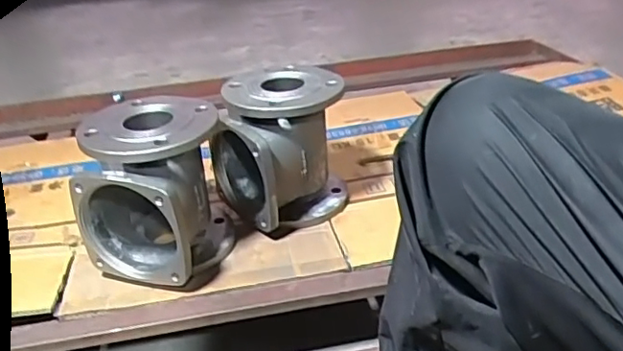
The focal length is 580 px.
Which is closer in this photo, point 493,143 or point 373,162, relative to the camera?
point 493,143

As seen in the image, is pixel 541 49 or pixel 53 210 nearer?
pixel 53 210

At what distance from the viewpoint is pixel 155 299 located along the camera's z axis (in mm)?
735

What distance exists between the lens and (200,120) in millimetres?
754

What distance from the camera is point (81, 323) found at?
0.713 meters

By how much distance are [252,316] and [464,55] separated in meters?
1.074

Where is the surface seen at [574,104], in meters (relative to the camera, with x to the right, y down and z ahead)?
(0.171, -0.046, 0.378)

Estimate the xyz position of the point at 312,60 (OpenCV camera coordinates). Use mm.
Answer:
(5, -414, 2107)

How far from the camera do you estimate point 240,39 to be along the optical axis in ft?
7.161

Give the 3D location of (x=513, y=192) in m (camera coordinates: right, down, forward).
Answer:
(0.126, 0.010, 0.364)

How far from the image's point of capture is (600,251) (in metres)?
0.332

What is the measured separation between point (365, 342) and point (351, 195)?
0.234m

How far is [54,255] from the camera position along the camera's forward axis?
32.17 inches

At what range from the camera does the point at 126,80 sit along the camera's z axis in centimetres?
197.3

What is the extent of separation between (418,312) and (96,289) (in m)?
0.492

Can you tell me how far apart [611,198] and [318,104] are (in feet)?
1.661

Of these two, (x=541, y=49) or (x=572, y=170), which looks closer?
(x=572, y=170)

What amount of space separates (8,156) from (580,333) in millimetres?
1008

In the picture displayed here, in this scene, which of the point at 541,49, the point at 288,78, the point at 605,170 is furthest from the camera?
the point at 541,49

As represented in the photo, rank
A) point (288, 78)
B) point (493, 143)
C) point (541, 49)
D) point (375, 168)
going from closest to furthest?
point (493, 143)
point (288, 78)
point (375, 168)
point (541, 49)

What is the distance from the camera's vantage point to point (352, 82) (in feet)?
4.893

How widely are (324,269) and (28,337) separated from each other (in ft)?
1.226

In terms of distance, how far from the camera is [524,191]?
35.9cm
